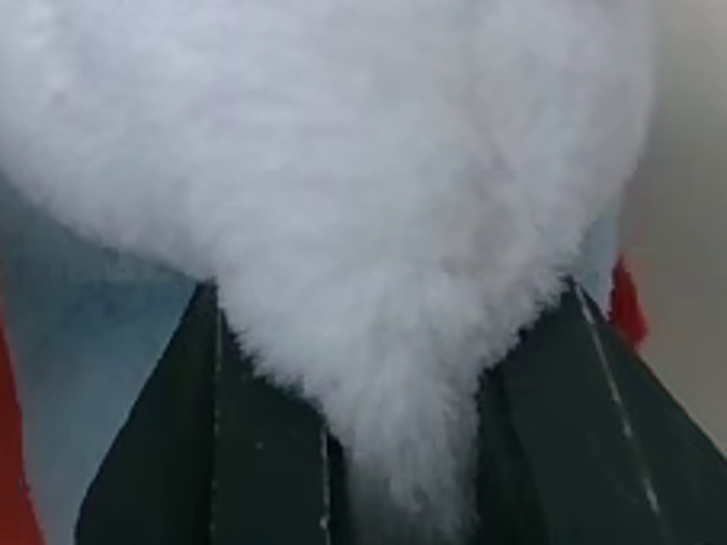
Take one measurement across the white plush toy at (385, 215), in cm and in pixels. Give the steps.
Actual span ≈ 5.0 cm
Opposite edges: (0, 314), (639, 151)
Span in the image = √((639 − 0)² + (314 − 151)²) = 659 px
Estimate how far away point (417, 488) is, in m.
0.069
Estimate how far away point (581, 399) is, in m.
0.069
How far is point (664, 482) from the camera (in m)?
0.066
